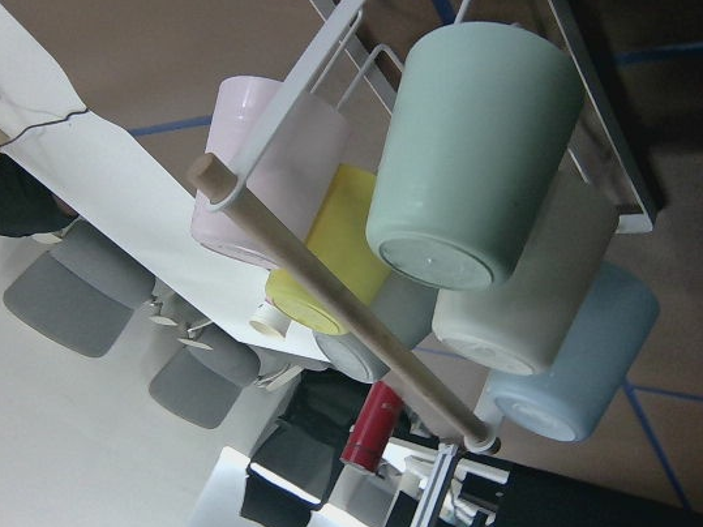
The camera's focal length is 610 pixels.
The depth at pixel [218, 239] is 29.3 centimetres.
Of pixel [112, 219] and pixel [266, 98], the camera is closer to pixel [266, 98].
The straight-line distance between pixel [218, 239] and pixel [650, 450] is 74.6 centimetres.
